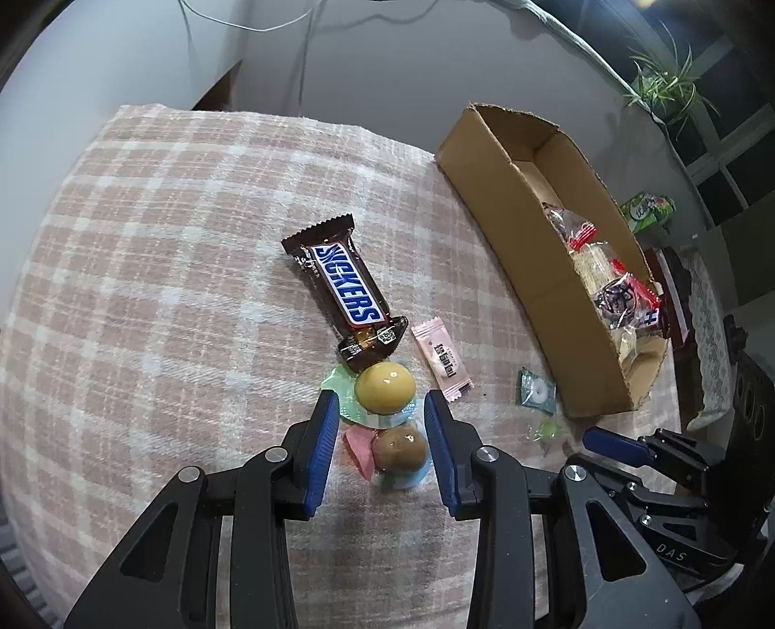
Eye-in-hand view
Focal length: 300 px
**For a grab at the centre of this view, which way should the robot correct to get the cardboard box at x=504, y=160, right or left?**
right

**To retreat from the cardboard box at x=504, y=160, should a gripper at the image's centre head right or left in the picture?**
left

